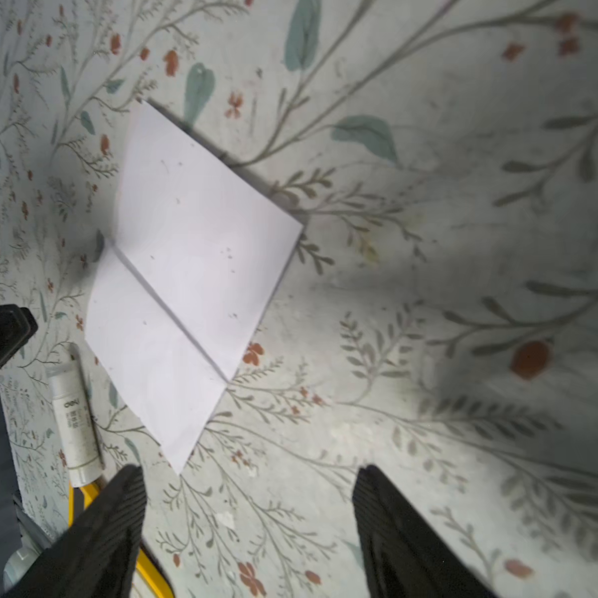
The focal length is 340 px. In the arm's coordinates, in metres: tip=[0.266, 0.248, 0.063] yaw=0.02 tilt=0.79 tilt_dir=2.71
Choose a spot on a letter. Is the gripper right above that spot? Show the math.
Letter: pixel (188, 274)
Spot straight below the gripper: (335, 412)
Offset right in the image ~ -0.086 m
Offset up in the image ~ 0.046 m
Image right, in the arm's axes = (cos(yaw), sin(yaw)) = (cos(0.02), sin(0.02)) = (1.000, 0.020)
Image up, in the arm's axes = (-sin(yaw), cos(yaw)) = (-0.020, 1.000)
Move = offset right * image right + offset up * image up = -0.086 * (1.000, 0.020) + 0.046 * (-0.020, 1.000) = (-0.087, 0.044) m
Goal = tip + move = (0.266, 0.248) + (-0.087, 0.044) = (0.179, 0.292) m
Length of the move = sqrt((-0.087)**2 + 0.044**2) = 0.097 m
Lined up (within 0.02 m)? 0.097 >= 0.02, so no
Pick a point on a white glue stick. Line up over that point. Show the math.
White glue stick: pixel (76, 419)
Spot straight below the gripper: (335, 412)
Offset right in the image ~ -0.228 m
Offset up in the image ~ -0.078 m
Image right, in the arm's axes = (cos(yaw), sin(yaw)) = (cos(0.02), sin(0.02)) = (1.000, 0.020)
Image up, in the arm's axes = (-sin(yaw), cos(yaw)) = (-0.020, 1.000)
Move = offset right * image right + offset up * image up = -0.228 * (1.000, 0.020) + (-0.078) * (-0.020, 1.000) = (-0.226, -0.083) m
Goal = tip + move = (0.266, 0.248) + (-0.226, -0.083) = (0.040, 0.165) m
Length of the move = sqrt((-0.226)**2 + (-0.083)**2) = 0.241 m
Lined up before moving (within 0.02 m)? 0.241 >= 0.02, so no
